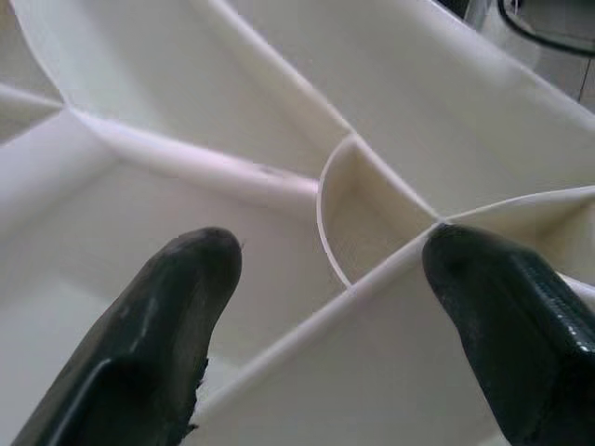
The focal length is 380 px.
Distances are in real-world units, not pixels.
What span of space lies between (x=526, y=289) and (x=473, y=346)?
0.02 m

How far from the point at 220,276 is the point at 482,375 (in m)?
0.06

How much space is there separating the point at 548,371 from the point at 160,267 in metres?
0.07

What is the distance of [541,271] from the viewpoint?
0.213ft

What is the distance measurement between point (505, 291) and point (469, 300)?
0.01 meters

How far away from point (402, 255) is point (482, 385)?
39 millimetres

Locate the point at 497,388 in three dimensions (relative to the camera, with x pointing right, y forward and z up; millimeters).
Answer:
(38, 72, -32)

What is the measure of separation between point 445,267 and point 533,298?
2.4 cm

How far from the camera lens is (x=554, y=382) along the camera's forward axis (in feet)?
0.18

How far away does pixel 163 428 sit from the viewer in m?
0.06

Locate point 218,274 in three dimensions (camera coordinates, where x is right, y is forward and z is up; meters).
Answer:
(-0.020, 0.092, -0.012)

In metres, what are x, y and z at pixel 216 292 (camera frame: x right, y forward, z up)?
(-0.021, 0.093, -0.017)

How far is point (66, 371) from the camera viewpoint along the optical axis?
61 mm

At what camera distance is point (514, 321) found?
0.214 ft

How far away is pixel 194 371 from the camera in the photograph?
8.1 cm

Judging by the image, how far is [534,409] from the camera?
0.06 metres

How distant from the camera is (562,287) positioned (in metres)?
0.06

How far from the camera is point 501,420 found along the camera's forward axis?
70mm
